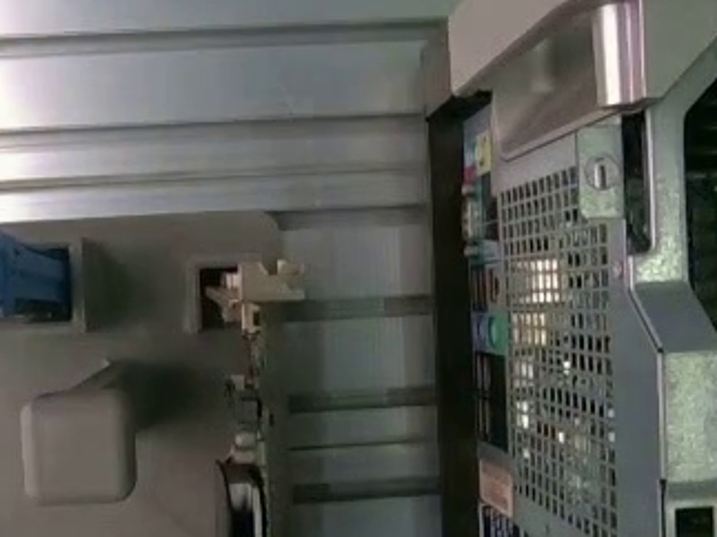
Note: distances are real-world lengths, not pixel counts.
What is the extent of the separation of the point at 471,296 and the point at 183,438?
135mm

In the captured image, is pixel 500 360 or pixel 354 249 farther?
pixel 354 249

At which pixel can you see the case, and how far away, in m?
(598, 342), 0.259 m

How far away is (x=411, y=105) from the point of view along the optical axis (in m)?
0.391

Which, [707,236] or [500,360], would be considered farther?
[707,236]

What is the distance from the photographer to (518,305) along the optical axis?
1.056ft

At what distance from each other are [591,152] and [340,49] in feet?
0.573

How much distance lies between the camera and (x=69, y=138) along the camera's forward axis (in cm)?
36.8

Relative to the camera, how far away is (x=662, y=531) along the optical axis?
8.87 inches

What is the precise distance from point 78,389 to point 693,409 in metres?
0.159

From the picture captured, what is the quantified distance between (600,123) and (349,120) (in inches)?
6.28

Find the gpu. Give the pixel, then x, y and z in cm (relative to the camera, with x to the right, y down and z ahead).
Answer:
[247, 451], at (-3.9, 6.5, 30.2)

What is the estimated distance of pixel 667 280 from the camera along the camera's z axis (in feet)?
0.793

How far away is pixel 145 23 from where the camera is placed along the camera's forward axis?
1.227ft

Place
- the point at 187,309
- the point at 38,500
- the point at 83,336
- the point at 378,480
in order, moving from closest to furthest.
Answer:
the point at 38,500, the point at 187,309, the point at 83,336, the point at 378,480

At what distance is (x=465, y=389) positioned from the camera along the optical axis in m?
0.373

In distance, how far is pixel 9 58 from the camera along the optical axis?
36.4 centimetres

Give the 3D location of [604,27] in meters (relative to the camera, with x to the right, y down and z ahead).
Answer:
(0.062, -0.061, 0.237)

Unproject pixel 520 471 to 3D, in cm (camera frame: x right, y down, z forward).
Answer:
(5.8, 7.5, 32.6)
